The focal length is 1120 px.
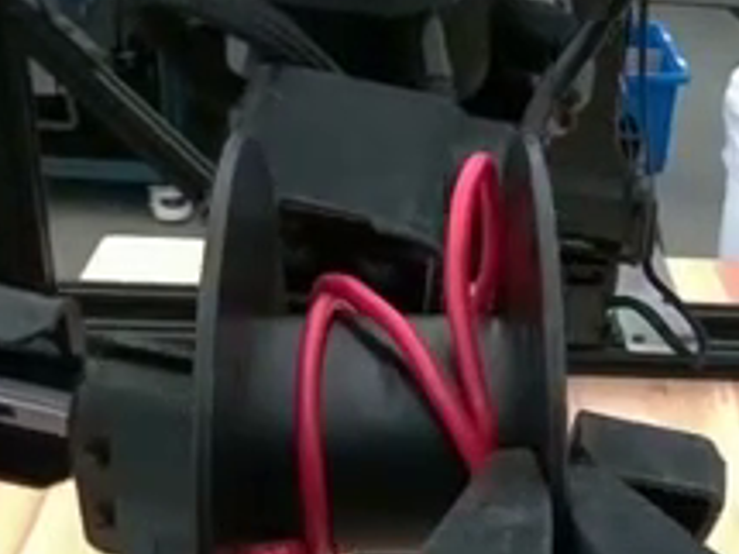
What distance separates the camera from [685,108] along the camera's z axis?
3346 millimetres

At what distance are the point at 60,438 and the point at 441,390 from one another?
0.158m

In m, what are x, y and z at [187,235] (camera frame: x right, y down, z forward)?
(-0.411, -0.092, 2.587)

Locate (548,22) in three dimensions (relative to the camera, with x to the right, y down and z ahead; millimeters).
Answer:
(52, -73, 318)

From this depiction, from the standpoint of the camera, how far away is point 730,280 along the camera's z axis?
2.789 ft

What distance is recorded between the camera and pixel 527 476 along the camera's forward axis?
0.324 feet

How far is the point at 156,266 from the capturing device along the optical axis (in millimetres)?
858

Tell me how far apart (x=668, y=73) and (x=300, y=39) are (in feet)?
6.407

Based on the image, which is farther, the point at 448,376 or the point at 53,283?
the point at 53,283

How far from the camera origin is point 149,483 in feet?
0.747

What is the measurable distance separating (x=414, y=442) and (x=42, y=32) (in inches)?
22.66

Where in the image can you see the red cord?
[317,431]

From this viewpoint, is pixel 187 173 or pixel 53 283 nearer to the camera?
pixel 187 173

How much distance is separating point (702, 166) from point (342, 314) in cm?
294.5

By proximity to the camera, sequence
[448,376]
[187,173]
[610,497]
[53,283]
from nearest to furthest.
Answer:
[610,497] < [448,376] < [187,173] < [53,283]

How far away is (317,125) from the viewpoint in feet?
0.709

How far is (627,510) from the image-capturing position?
9.0cm

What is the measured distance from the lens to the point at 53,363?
0.250 m
